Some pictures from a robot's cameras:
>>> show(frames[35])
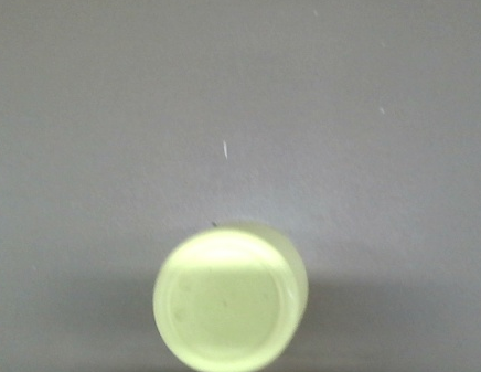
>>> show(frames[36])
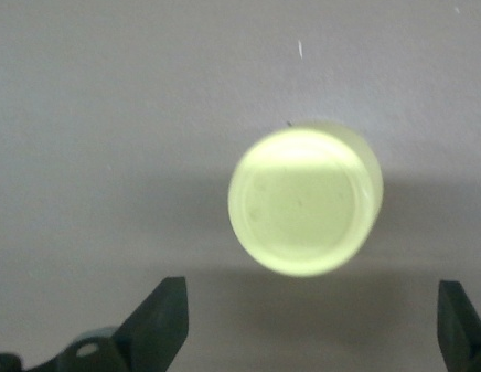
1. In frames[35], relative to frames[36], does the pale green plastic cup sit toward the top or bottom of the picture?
Bottom.
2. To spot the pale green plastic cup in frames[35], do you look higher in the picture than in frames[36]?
No.
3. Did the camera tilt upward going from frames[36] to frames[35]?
Yes.
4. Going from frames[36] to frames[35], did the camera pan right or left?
Right.
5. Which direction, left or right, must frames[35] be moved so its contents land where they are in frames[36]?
Right.
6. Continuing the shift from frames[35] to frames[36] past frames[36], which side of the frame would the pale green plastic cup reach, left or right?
Right.
